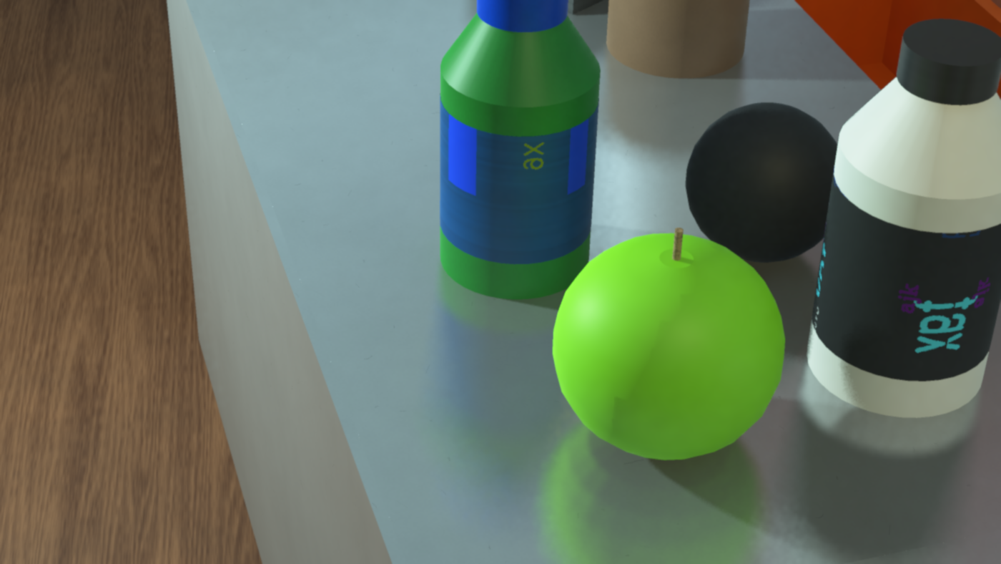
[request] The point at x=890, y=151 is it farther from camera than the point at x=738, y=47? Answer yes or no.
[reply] no
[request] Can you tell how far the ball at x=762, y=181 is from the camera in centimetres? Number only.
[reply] 61.3
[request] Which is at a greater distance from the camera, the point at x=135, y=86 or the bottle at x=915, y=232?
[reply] point at x=135, y=86
